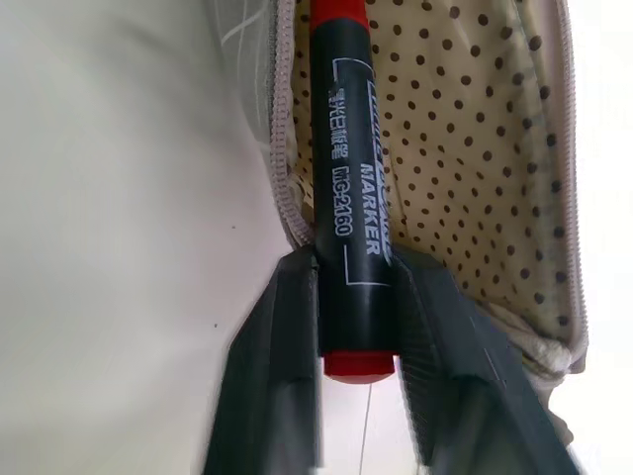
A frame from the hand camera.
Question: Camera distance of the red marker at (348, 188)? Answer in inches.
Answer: 3.6 in or so.

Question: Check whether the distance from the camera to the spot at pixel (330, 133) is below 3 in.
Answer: no

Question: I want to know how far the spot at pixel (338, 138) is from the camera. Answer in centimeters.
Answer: 9.4 cm, roughly.

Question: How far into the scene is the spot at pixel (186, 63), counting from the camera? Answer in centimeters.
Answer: It's about 15.9 cm away.

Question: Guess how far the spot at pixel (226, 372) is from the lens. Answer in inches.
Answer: Approximately 2.4 in.

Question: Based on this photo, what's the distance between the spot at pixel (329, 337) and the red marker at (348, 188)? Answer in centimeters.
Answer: Around 3.4 cm, point to point.

